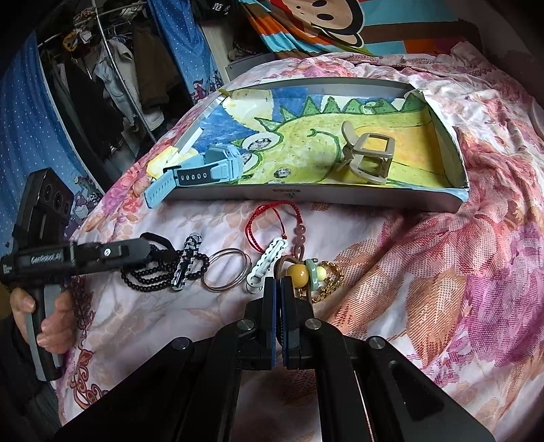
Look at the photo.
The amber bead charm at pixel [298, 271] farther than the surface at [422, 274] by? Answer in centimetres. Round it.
4 cm

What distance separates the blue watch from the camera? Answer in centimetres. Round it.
19 cm

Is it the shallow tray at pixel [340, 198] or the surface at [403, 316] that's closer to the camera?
the surface at [403, 316]

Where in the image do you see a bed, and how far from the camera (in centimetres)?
[441, 271], 10 cm

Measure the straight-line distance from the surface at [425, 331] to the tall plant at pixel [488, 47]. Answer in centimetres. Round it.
I can't tell, because I don't see any tall plant.

